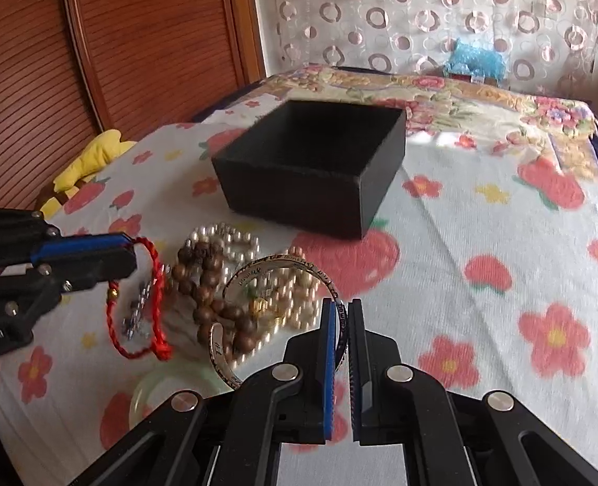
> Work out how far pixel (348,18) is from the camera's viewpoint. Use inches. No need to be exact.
About 67 in.
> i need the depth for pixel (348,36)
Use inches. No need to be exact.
About 71 in.
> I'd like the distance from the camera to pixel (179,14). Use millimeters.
About 904 mm.
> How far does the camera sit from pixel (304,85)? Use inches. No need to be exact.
About 49 in.
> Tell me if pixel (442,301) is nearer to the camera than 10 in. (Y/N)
Y.
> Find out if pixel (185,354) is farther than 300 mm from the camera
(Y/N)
N.
